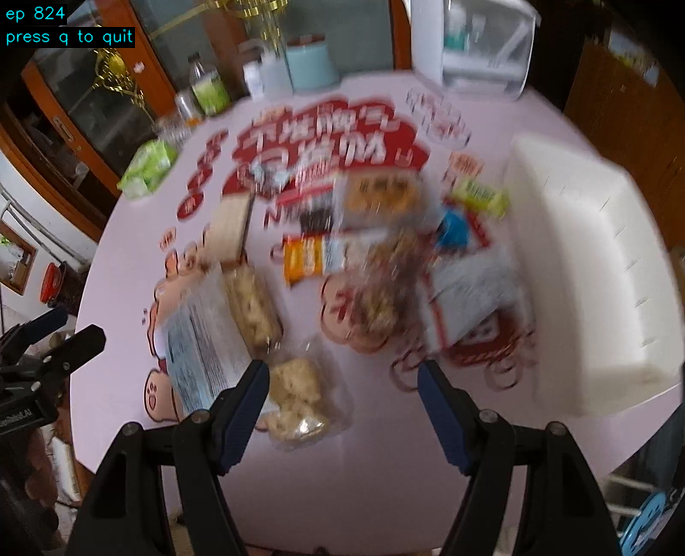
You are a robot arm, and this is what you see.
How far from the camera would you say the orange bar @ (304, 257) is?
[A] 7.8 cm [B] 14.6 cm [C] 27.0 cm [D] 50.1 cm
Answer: [C]
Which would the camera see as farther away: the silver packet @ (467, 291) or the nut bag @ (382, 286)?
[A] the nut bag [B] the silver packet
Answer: [A]
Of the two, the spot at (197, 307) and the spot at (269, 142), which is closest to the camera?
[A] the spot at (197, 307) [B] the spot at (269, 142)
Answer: [A]
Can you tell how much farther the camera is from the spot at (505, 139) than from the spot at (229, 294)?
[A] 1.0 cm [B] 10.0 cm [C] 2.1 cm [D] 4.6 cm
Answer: [B]
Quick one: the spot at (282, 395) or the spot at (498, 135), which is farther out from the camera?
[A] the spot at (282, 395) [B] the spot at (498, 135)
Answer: [B]
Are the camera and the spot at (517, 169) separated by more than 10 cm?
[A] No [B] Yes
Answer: [B]
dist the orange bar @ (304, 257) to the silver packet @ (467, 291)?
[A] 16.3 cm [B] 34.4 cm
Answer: [A]
